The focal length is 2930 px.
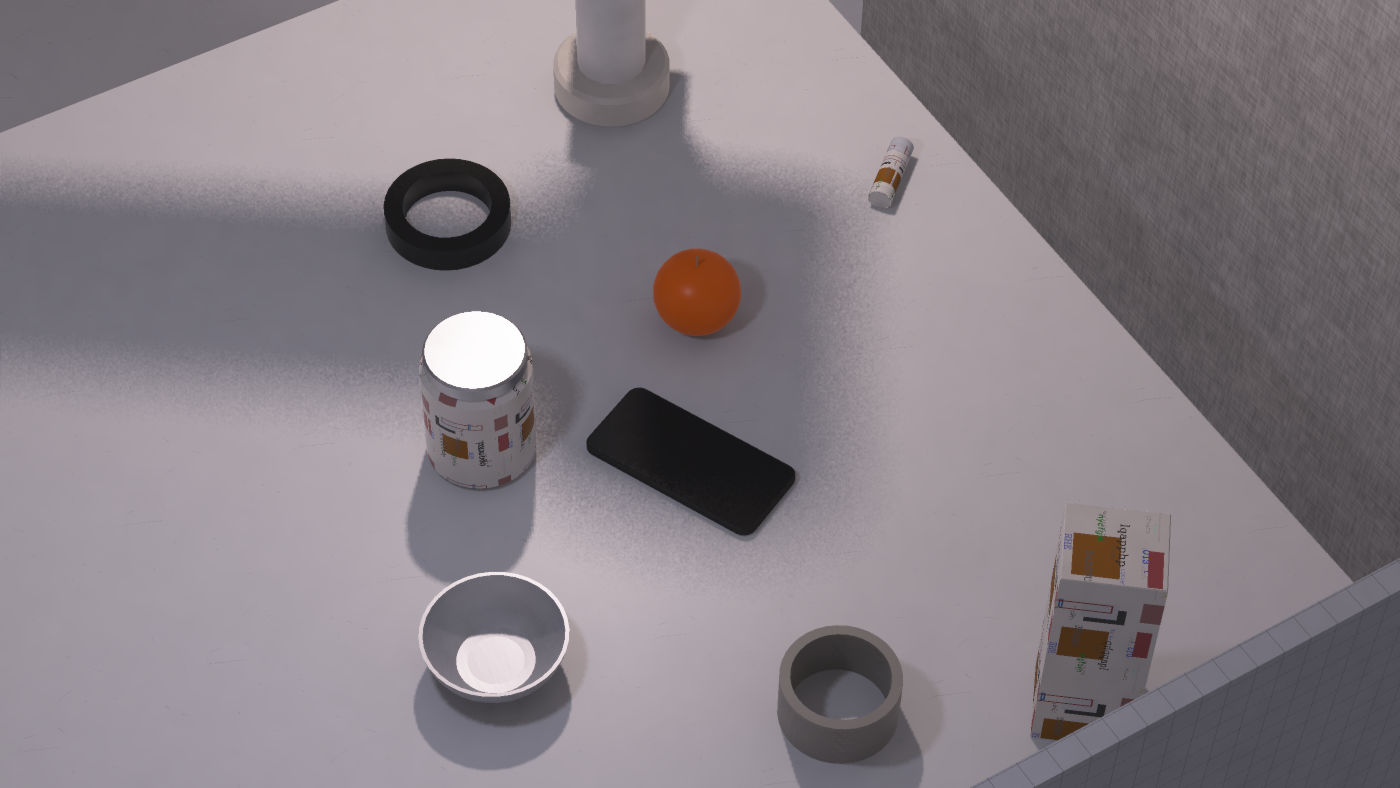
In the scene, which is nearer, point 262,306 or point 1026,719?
point 1026,719

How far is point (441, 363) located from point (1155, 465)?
22.95 inches

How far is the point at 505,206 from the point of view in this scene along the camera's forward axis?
2502mm

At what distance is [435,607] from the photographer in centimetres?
222.6

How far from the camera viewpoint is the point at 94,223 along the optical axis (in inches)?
99.06

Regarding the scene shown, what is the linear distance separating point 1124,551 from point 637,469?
455 millimetres

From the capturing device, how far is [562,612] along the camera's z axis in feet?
7.28

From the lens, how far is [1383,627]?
1.93 meters

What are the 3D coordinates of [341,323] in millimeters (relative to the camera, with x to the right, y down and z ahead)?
(-300, -59, 2449)

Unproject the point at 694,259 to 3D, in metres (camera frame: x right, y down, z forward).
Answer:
(-0.005, -0.111, 2.410)

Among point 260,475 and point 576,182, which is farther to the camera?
point 576,182

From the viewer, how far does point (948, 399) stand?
7.895 feet

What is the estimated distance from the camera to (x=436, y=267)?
2.48m

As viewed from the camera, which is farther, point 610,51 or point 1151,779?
point 610,51

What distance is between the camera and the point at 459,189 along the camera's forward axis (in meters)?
2.54

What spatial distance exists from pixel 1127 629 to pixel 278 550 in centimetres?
67.4

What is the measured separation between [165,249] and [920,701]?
770 mm
